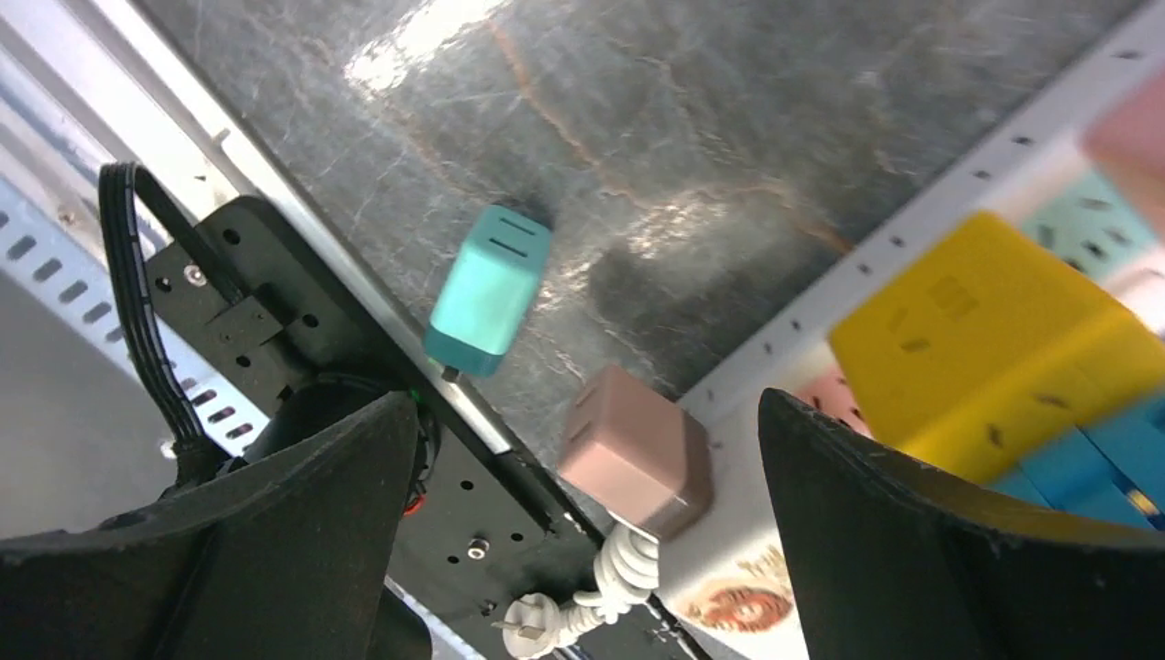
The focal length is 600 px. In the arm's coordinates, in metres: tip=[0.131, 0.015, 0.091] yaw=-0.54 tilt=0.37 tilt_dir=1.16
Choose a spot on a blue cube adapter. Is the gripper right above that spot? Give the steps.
Blue cube adapter: at (495, 275)
Where the gripper would land: (596, 273)
Gap right in the image ~ -0.029 m
Gap up in the image ~ 0.017 m
Image right, in the arm's axes = (cos(yaw), sin(yaw)) = (cos(-0.54), sin(-0.54)) = (0.858, -0.514)
Image up, in the arm's axes = (-sin(yaw), cos(yaw)) = (0.514, 0.858)
Move = gap right * image right + gap up * image up = -0.029 * (0.858, -0.514) + 0.017 * (0.514, 0.858) = (-0.016, 0.029) m
New position = tip + move = (0.131, 0.015) + (-0.016, 0.029) = (0.115, 0.044) m
Length of the move = sqrt((-0.016)**2 + 0.029**2) = 0.033 m
Lined up (within 0.02 m)? 0.033 >= 0.02, so no
